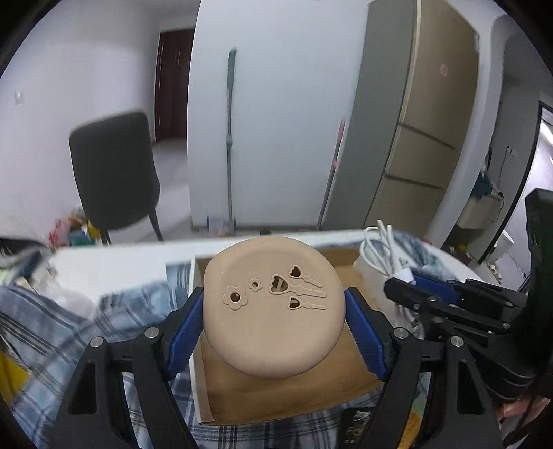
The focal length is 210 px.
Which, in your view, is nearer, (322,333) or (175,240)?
(322,333)

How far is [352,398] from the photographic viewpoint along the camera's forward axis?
137 millimetres

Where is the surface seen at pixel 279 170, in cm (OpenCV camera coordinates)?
(2.0, -39.0, 128.3)

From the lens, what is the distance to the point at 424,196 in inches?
37.05

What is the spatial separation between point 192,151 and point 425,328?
128.7 cm

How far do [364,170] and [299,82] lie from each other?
2.000 feet

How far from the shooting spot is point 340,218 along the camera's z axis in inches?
52.16

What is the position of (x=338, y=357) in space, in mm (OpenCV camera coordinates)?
(70, 141, 204)

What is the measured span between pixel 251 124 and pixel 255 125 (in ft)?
0.07

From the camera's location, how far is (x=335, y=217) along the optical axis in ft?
4.63

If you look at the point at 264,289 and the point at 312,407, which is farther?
the point at 312,407

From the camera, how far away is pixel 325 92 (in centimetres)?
100.1

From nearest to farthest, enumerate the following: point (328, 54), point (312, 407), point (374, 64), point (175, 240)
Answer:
point (312, 407) → point (374, 64) → point (328, 54) → point (175, 240)

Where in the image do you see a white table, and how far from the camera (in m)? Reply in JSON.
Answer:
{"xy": [114, 266], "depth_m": 0.258}

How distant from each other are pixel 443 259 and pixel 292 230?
4.049 feet

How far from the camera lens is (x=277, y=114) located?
106.2 cm

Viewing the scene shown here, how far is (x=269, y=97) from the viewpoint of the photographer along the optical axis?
39.16 inches

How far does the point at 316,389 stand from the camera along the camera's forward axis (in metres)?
0.17
